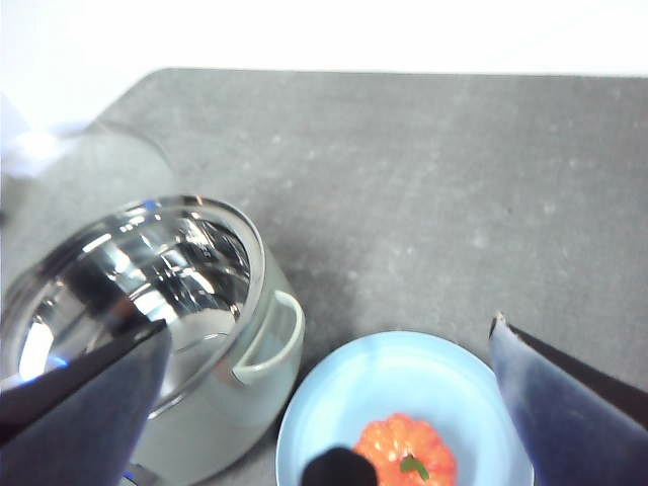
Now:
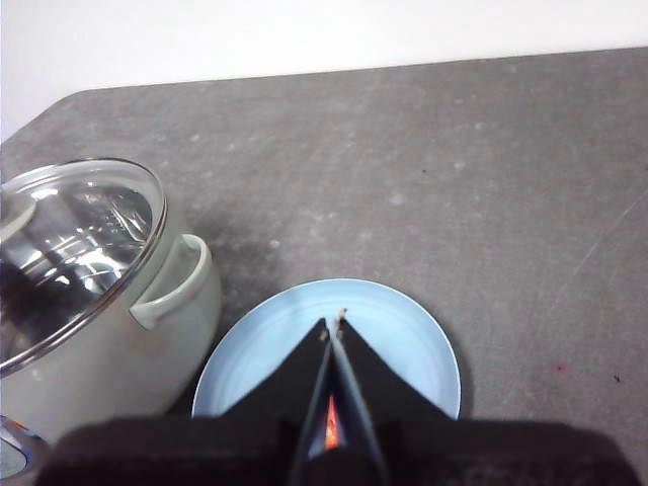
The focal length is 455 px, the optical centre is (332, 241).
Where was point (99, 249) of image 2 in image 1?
[192, 267]
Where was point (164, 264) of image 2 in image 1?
[263, 325]
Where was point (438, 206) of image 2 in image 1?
[523, 255]
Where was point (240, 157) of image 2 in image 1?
[320, 168]
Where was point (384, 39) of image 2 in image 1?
[477, 46]
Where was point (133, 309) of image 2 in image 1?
[236, 370]
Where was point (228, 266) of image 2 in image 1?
[307, 293]
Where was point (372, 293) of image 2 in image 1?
[449, 352]
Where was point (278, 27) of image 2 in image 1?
[367, 24]
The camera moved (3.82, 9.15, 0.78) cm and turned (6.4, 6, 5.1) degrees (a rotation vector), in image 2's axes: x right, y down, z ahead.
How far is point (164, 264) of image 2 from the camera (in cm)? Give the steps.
Same point in image 1: (263, 325)
Lens distortion: small
Without the rotation = (263, 325) rotated by (-6.4, -6, -5.1) degrees = (221, 390)
Shift in y = 390 - 264 = 126 px
Pixels from centre = 390 - 241 = 149 px
Depth = (focal length * move down - pixels from centre * move ahead) / shift = (455 * 9.15 - 149 * 0.78) / 126 = (4163.25 - 116.22) / 126 = 4047.03 / 126 = 32.1 cm
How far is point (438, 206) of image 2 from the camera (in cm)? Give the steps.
Same point in image 1: (523, 255)
Lens distortion: small
Without the rotation = (523, 255) rotated by (-6.4, -6, -5.1) degrees = (473, 290)
Shift in y = 290 - 206 = 84 px
Pixels from centre = 290 - 241 = 49 px
Depth = (focal length * move down - pixels from centre * move ahead) / shift = (455 * 9.15 - 49 * 0.78) / 84 = (4163.25 - 38.22) / 84 = 4125.03 / 84 = 49.1 cm
